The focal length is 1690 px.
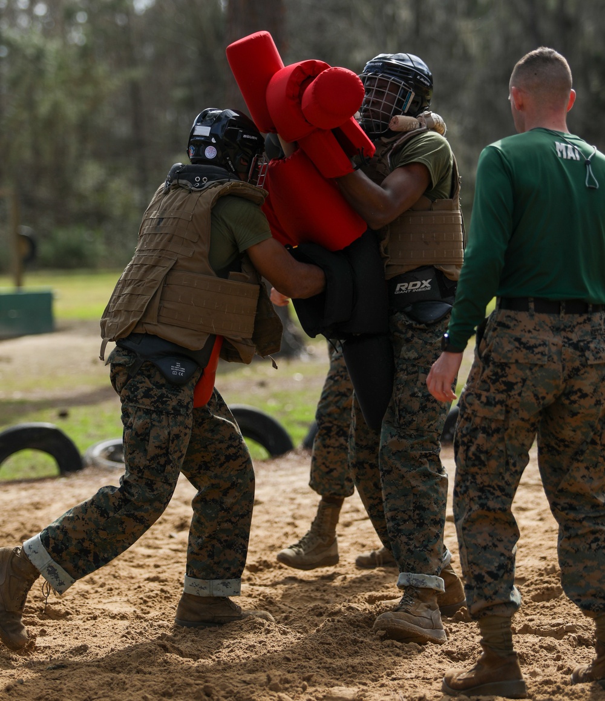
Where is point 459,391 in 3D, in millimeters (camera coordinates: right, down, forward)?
(1745, 454, 18766)

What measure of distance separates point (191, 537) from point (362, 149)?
2.00 meters

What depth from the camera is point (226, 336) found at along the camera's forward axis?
7.21 m

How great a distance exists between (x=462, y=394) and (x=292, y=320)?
63.8 ft

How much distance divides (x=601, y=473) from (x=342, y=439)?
336 centimetres

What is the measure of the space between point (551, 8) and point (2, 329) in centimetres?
2255

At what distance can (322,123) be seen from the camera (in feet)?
22.9

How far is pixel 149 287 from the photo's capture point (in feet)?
23.1

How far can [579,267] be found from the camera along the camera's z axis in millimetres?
5957

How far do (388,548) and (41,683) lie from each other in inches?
108

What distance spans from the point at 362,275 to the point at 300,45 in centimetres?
5695

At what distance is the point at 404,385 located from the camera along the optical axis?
749cm

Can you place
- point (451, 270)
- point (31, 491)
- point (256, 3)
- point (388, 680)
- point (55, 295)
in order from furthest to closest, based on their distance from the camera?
1. point (55, 295)
2. point (256, 3)
3. point (31, 491)
4. point (451, 270)
5. point (388, 680)

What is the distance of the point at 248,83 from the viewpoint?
7555 millimetres

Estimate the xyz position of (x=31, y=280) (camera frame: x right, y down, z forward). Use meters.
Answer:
(-8.26, -2.13, 51.41)

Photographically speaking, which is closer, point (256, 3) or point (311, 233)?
point (311, 233)

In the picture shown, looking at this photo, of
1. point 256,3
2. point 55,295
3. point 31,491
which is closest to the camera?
point 31,491

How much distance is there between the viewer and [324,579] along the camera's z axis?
363 inches

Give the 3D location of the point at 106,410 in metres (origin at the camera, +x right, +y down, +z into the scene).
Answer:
(-2.22, 0.68, 19.11)

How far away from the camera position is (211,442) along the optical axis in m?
7.58

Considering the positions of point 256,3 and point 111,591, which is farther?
point 256,3

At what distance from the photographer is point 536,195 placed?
5914mm

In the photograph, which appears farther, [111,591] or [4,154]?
[4,154]
